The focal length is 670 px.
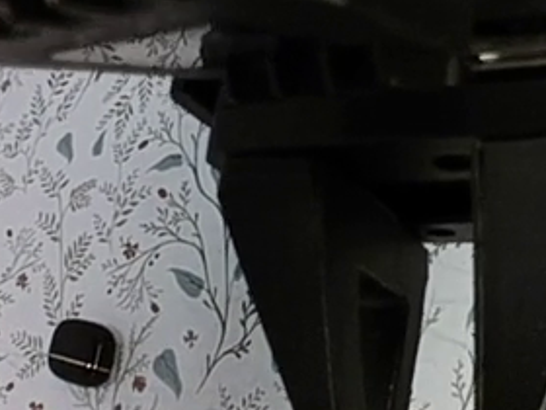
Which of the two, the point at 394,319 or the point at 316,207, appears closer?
the point at 316,207

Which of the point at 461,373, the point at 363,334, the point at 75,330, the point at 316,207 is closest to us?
the point at 316,207

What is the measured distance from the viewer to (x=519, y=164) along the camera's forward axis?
0.092m

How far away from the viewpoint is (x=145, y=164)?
0.500 meters

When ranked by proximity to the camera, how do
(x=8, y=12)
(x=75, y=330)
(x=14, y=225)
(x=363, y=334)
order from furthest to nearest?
(x=14, y=225), (x=75, y=330), (x=363, y=334), (x=8, y=12)

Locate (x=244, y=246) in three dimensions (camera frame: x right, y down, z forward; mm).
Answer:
(-5, 7, 116)

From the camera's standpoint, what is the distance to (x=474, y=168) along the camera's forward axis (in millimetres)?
96

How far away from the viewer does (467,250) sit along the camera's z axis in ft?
1.194

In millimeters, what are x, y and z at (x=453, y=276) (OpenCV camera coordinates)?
(100, 41, 363)

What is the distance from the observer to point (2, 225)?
0.554 meters

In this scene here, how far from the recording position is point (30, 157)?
570 millimetres

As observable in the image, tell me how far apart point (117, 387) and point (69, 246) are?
12.4 cm

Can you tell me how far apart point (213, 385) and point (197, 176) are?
0.485ft

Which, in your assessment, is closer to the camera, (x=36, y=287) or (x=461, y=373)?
(x=461, y=373)

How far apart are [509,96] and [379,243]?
44 millimetres

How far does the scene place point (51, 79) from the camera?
0.598 meters

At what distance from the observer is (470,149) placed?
0.100m

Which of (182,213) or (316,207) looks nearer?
(316,207)

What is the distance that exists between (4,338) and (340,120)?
0.475m

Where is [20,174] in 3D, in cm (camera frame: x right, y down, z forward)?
(-22.6, -2.3, 56.8)

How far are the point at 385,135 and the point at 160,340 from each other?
36.0cm

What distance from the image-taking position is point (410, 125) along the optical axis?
0.101 meters

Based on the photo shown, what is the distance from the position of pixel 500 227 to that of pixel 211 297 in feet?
1.145
